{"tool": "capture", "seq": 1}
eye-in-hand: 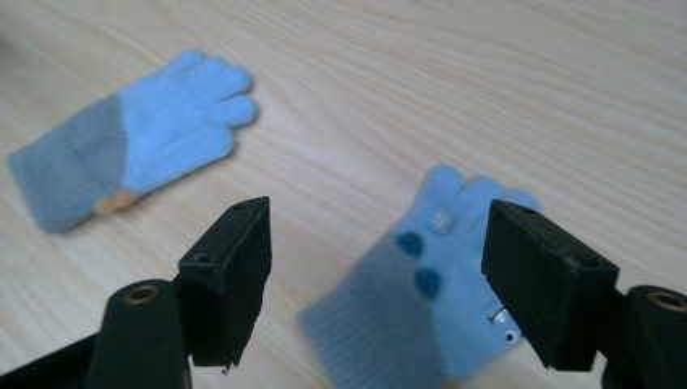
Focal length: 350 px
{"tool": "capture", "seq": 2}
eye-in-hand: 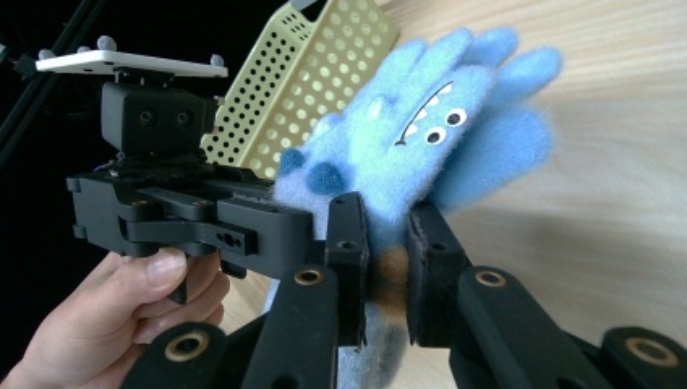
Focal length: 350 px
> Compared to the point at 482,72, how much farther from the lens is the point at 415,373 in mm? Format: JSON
{"estimate_mm": 102}
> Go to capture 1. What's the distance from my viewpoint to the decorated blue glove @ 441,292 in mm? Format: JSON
{"estimate_mm": 158}
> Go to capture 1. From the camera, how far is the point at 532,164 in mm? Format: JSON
{"estimate_mm": 199}
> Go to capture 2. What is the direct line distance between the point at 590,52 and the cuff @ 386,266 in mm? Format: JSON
{"estimate_mm": 189}
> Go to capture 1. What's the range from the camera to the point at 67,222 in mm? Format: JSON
{"estimate_mm": 180}
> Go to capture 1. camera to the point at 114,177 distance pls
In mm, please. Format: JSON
{"estimate_mm": 187}
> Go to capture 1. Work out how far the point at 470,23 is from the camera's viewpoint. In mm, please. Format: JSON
{"estimate_mm": 245}
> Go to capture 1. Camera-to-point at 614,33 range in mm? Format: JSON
{"estimate_mm": 239}
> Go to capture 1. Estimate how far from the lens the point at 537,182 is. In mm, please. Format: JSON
{"estimate_mm": 194}
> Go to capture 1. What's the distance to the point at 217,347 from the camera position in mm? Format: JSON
{"estimate_mm": 68}
